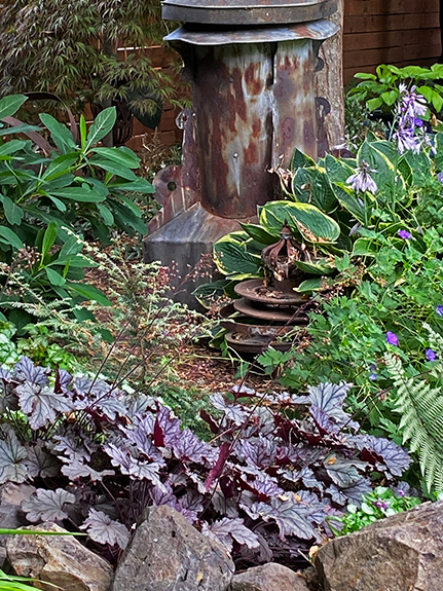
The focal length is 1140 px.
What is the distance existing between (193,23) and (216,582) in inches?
116

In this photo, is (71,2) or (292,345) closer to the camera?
(292,345)

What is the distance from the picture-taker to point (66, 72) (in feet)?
21.4

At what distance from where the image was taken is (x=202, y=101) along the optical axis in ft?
16.0

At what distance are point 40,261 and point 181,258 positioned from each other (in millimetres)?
1088

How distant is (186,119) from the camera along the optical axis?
5005mm

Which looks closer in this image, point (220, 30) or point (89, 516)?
point (89, 516)

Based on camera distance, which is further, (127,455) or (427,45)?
(427,45)

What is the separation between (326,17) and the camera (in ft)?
16.5

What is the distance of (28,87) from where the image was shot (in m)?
6.70

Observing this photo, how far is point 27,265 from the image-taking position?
3.73 meters

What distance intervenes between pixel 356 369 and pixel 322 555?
0.95 meters

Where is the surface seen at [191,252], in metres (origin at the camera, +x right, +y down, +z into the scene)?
(-0.12, -0.18, 4.70)

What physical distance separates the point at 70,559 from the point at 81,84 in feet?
15.7

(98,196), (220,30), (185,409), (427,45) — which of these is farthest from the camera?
(427,45)

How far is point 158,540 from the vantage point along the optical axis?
7.29 feet

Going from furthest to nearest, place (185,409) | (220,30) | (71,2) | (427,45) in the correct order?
1. (427,45)
2. (71,2)
3. (220,30)
4. (185,409)

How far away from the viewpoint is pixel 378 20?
12.8 meters

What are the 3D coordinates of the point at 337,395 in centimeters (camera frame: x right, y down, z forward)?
(30, 25, 293)

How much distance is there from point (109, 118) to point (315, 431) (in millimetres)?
1713

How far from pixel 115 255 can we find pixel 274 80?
4.83 feet

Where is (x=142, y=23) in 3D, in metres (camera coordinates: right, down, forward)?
(-0.47, -1.62, 6.75)

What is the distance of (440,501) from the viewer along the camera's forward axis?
2409 millimetres
